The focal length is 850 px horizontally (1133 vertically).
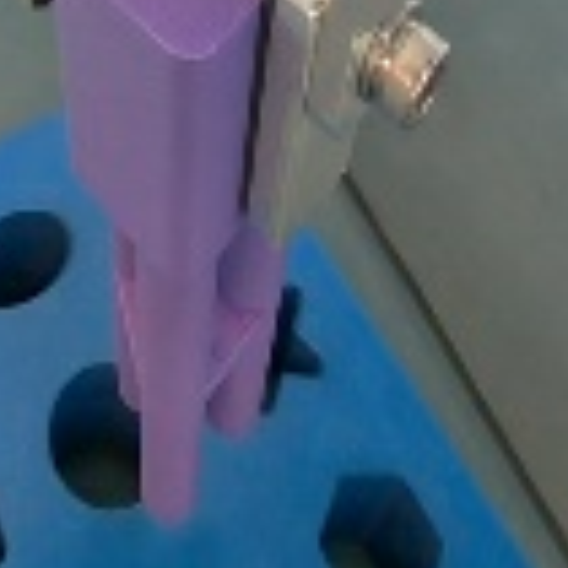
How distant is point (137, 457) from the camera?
34.1 centimetres

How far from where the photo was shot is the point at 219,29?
108 mm

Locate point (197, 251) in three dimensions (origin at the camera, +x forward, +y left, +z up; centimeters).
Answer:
(13.8, 1.4, 0.4)

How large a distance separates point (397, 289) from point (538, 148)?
7.7cm

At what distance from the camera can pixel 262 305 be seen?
19.5cm

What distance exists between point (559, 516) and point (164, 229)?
280mm

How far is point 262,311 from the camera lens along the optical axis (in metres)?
0.20

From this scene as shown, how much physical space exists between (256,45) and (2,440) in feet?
0.66

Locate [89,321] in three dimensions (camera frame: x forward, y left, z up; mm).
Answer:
(310, 73, -11)

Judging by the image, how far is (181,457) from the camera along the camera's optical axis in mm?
192

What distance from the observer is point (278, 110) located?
0.398 feet

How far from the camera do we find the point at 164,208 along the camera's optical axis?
0.13 meters

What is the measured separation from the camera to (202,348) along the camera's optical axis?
165 millimetres

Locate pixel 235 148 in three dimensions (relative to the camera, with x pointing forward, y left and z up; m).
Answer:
(0.127, 0.007, 0.015)

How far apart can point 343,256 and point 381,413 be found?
0.10m

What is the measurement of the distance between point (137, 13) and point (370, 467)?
224 millimetres

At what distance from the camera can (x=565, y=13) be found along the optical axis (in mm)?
381
